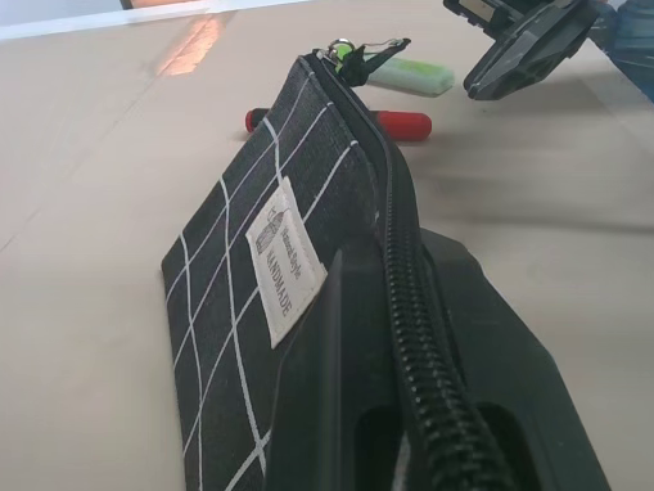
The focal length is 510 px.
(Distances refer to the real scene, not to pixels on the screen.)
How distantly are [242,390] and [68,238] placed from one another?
0.680 feet

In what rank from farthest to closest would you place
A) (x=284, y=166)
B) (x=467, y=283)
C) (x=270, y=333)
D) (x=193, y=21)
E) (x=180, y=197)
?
(x=193, y=21) → (x=180, y=197) → (x=284, y=166) → (x=270, y=333) → (x=467, y=283)

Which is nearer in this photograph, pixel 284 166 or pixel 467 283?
pixel 467 283

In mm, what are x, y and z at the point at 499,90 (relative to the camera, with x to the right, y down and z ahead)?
(72, -65, 206)

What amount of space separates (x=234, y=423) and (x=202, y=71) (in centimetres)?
41.6

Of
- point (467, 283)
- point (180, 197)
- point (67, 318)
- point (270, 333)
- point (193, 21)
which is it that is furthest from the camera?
point (193, 21)

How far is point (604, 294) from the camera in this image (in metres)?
0.20

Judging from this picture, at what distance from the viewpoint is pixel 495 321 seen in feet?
0.22

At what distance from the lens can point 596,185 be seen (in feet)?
0.81

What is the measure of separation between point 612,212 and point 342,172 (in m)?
0.16

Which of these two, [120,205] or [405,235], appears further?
[120,205]

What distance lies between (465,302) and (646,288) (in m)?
0.17

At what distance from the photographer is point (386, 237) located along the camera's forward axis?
0.08 meters

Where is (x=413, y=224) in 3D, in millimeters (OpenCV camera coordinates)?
(14, -4, 83)

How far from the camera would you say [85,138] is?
0.42 metres

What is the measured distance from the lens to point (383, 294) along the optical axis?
0.07 meters

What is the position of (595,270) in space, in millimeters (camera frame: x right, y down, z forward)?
(112, 10, 207)

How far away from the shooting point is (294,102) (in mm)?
191

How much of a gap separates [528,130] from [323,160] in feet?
0.65

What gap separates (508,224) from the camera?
0.782ft

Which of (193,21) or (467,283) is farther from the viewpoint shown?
(193,21)

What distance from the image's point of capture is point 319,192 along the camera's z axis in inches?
5.80

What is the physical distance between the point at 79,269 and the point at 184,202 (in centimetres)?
7.0
